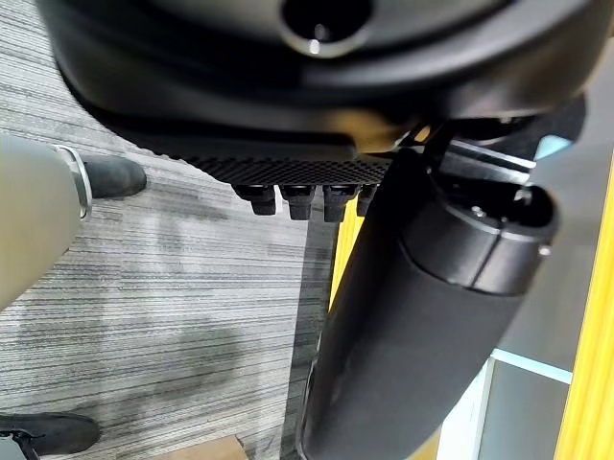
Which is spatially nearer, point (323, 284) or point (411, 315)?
point (411, 315)

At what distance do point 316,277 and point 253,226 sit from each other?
0.205 meters

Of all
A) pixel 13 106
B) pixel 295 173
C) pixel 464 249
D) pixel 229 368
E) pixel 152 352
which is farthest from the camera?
pixel 229 368

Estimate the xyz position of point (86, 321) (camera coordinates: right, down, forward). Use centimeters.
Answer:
(-38.8, 13.2, 47.4)

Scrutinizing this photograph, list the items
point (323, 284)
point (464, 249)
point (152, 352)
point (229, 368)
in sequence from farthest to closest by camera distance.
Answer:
point (323, 284), point (229, 368), point (152, 352), point (464, 249)

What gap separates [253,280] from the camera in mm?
624

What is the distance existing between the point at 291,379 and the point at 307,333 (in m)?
0.115

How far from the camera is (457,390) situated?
7.1 centimetres

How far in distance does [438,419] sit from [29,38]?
65.7 cm

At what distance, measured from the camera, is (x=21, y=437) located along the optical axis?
398 millimetres

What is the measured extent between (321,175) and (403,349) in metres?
0.059

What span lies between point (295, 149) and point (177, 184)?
0.534 m

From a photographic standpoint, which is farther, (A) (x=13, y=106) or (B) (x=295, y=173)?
(A) (x=13, y=106)

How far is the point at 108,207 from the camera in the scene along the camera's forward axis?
0.477 metres

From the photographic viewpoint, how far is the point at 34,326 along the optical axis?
17.10 inches

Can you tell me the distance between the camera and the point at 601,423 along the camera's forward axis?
266 millimetres

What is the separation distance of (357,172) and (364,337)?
0.168ft

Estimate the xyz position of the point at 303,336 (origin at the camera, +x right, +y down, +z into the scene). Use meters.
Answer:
(-0.046, 0.235, 0.711)

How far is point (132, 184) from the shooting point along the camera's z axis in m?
0.480

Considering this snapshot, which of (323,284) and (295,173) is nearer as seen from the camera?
(295,173)

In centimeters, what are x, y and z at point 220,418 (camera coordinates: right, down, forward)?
(-21.6, 37.5, 61.2)

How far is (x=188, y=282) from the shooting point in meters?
0.553

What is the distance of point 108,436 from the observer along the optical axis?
1.645 ft
